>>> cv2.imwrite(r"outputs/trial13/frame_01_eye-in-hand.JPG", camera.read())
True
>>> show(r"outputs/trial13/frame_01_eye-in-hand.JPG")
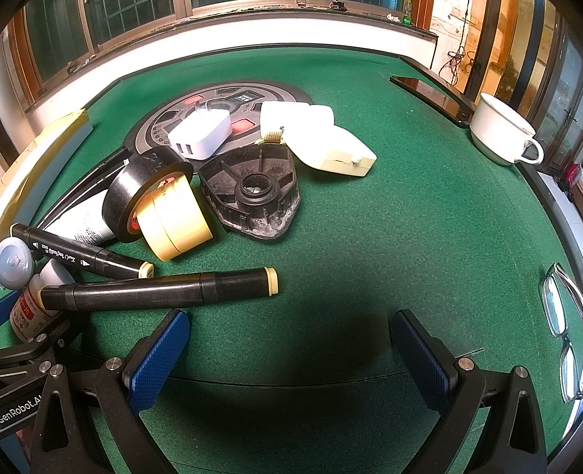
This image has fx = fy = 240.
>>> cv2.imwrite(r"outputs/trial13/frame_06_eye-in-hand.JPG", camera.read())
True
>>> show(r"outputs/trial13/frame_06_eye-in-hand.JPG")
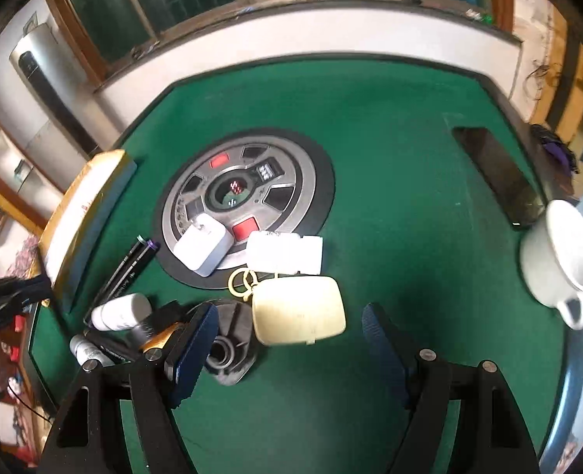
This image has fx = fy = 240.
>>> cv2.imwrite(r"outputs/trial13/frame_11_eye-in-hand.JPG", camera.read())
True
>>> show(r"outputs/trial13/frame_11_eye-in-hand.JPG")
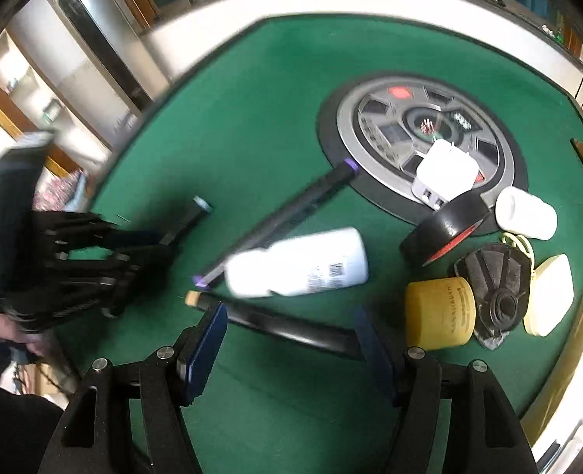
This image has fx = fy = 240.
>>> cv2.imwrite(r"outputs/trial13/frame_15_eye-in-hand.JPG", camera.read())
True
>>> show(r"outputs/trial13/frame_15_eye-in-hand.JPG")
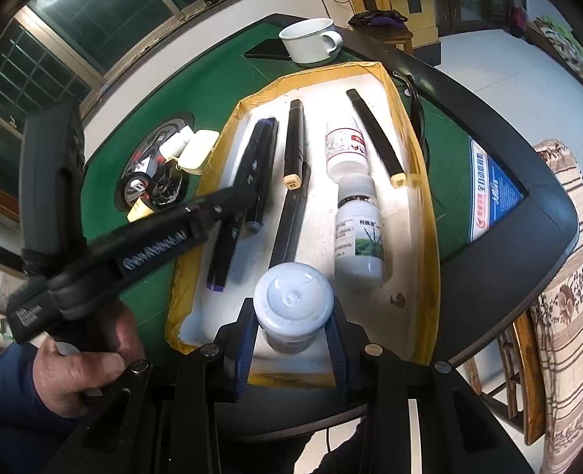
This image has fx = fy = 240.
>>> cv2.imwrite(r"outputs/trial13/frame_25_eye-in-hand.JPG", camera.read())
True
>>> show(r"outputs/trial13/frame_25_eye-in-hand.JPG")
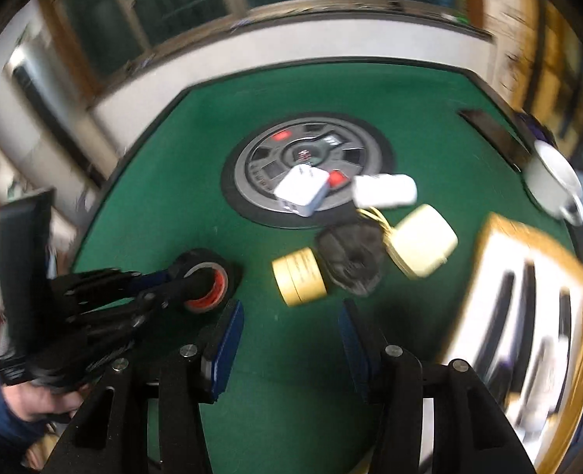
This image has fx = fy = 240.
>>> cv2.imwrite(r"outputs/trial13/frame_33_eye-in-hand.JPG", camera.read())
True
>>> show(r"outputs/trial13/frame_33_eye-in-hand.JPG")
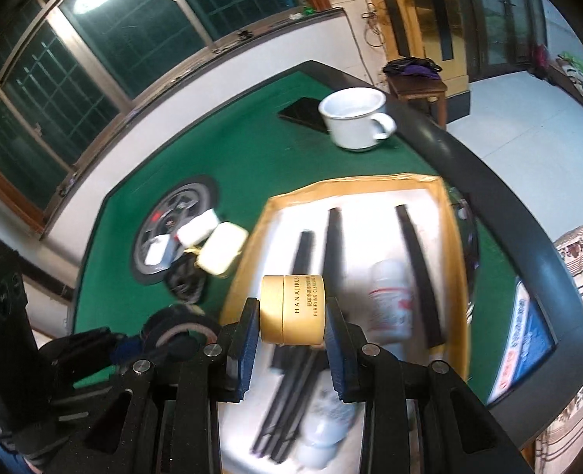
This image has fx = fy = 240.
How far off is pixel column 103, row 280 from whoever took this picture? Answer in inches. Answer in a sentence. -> From the lens, pixel column 103, row 280 is about 15.6 inches away.
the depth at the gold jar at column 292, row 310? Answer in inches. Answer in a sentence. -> The distance from the camera to the gold jar at column 292, row 310 comes out to 4.5 inches.
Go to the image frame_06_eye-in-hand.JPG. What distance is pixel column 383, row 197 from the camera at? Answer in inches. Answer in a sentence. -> From where the picture was taken, pixel column 383, row 197 is about 8.0 inches away.
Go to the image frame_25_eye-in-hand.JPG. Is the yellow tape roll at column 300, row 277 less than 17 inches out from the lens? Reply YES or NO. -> YES
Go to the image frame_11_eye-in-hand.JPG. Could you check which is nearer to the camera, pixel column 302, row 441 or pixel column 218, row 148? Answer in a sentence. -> Between pixel column 302, row 441 and pixel column 218, row 148, the lens is nearest to pixel column 302, row 441.
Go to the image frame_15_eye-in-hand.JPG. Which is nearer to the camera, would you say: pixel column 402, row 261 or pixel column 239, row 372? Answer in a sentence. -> From the camera's viewpoint, the closer of pixel column 402, row 261 and pixel column 239, row 372 is pixel column 239, row 372.
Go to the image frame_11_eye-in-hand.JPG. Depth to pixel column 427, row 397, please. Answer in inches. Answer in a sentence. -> From where the picture was taken, pixel column 427, row 397 is about 1.9 inches away.
